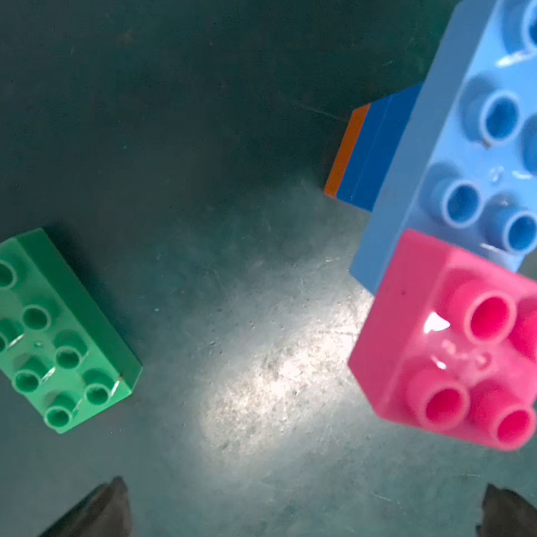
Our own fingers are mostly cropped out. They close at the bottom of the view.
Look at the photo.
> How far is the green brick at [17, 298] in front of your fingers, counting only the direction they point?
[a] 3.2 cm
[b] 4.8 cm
b
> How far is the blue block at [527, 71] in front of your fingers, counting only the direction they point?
1.9 cm
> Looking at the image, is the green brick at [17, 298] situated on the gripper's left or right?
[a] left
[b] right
a
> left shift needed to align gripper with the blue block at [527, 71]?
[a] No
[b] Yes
a
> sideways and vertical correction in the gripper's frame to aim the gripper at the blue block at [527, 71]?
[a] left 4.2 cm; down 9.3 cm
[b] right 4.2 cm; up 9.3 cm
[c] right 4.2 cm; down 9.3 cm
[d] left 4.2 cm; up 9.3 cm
b
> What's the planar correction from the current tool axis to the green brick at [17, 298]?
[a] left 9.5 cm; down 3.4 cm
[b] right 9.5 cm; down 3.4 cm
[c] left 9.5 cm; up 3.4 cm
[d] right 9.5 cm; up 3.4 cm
c
